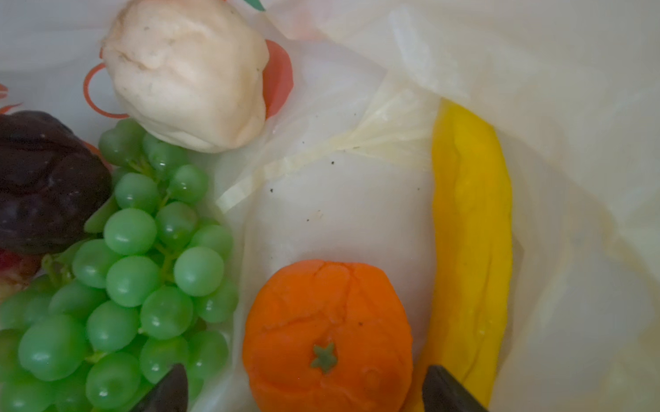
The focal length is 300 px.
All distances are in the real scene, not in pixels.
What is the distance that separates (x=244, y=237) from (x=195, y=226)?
0.111 feet

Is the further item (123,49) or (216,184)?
(216,184)

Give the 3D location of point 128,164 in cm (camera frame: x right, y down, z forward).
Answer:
(-10.2, -2.0, 14.3)

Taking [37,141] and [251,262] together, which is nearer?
[37,141]

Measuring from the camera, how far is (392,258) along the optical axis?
157 millimetres

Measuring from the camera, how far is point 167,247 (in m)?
0.123

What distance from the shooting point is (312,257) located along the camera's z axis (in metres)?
0.158

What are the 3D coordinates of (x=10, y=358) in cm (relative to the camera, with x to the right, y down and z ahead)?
(-12.3, 5.5, 10.3)

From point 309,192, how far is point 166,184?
0.240ft

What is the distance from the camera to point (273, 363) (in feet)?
0.340

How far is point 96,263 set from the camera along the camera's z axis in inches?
4.32

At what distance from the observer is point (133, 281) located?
108 mm

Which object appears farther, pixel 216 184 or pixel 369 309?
pixel 216 184

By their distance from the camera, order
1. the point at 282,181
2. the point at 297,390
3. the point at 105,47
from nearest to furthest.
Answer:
1. the point at 297,390
2. the point at 105,47
3. the point at 282,181

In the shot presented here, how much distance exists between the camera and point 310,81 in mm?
180

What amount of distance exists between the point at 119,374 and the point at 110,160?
95 mm

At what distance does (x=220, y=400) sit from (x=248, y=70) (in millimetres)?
147

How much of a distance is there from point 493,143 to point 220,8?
124mm

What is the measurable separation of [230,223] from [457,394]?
0.411 ft

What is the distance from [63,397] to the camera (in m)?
0.103

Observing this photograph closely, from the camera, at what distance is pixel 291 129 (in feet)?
0.570

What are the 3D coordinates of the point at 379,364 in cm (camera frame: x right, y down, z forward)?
(1.7, 5.3, 10.6)

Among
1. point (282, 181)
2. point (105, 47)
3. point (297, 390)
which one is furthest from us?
point (282, 181)
